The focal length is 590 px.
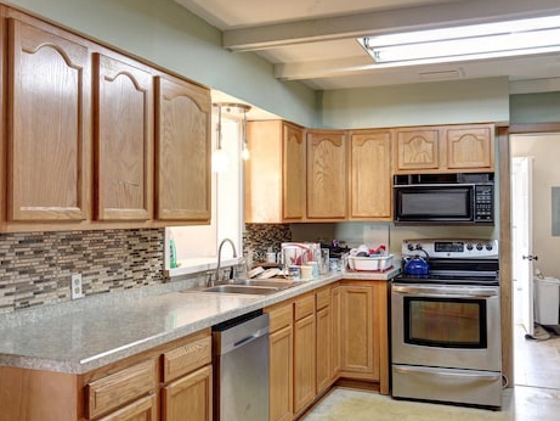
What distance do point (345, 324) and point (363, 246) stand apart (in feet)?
2.28

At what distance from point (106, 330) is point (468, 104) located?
3.44m

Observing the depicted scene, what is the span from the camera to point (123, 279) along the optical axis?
301 centimetres

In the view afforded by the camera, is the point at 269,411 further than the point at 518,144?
No

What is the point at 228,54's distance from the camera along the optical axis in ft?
11.4

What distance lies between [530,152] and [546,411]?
13.2 feet

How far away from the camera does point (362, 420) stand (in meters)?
3.93

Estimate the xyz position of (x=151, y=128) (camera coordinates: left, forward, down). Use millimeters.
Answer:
(603, 2725, -384)

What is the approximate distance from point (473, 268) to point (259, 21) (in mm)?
2752

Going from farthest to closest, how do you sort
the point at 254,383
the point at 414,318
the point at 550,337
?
the point at 550,337, the point at 414,318, the point at 254,383

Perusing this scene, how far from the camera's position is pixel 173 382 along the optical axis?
7.69ft

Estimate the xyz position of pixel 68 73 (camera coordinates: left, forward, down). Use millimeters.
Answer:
(808, 2214, -522)

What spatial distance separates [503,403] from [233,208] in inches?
95.1

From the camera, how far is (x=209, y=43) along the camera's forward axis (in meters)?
3.26

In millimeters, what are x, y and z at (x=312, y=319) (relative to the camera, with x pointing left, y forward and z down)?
(-220, 3986, 732)

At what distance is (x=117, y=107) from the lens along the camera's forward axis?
248 centimetres

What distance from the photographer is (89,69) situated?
2.33 metres

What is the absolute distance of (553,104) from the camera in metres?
4.87

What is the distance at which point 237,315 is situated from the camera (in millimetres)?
2852

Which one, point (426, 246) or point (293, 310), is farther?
point (426, 246)

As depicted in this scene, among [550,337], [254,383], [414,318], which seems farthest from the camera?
[550,337]

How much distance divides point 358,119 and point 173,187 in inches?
95.7

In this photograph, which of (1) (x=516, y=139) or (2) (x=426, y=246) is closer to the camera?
(2) (x=426, y=246)
